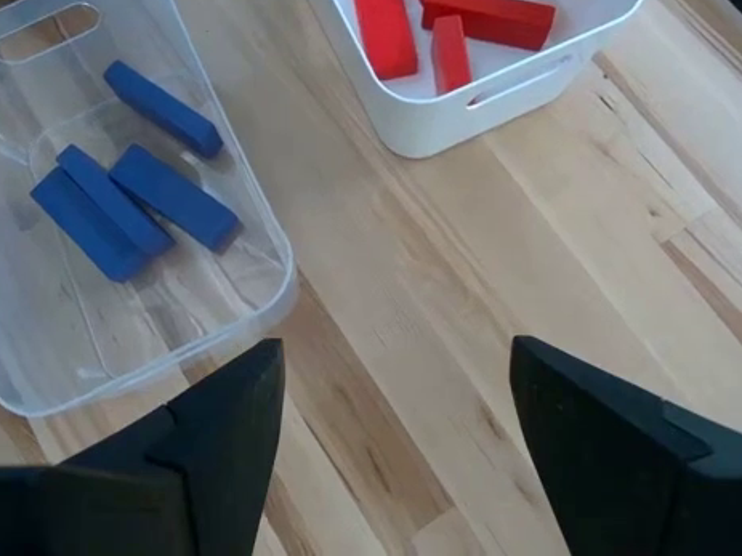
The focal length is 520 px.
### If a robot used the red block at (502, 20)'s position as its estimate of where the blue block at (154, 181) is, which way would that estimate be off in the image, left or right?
Right

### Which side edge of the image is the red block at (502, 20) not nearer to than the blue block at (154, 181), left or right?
Left

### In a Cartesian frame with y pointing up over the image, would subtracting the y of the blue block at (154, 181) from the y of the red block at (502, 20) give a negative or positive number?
Positive

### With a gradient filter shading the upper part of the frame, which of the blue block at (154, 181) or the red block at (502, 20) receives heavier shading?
The red block

